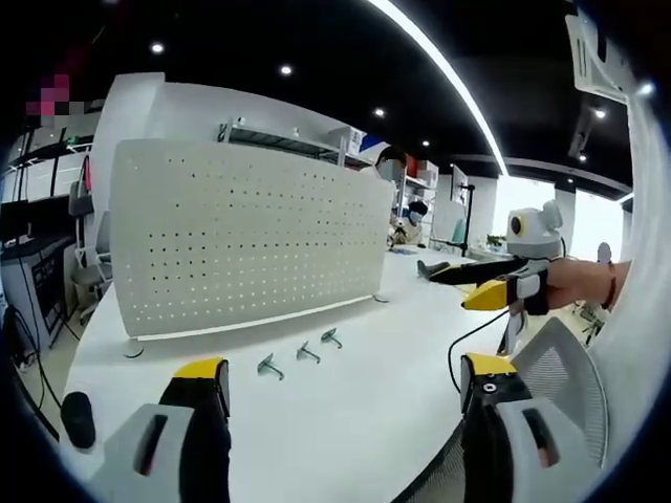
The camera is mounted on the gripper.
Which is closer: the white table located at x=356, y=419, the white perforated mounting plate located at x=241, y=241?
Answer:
white table
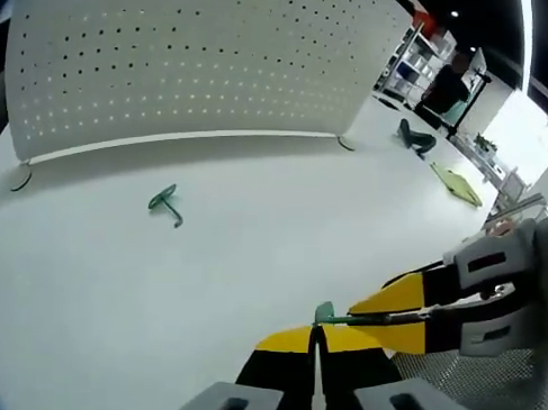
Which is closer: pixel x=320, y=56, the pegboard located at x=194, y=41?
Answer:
pegboard located at x=194, y=41
